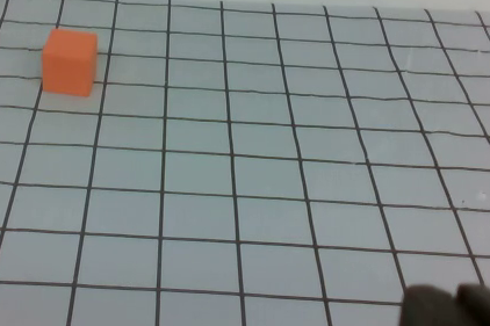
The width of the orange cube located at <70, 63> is 4.1 cm.
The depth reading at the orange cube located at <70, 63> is 53.3 cm.
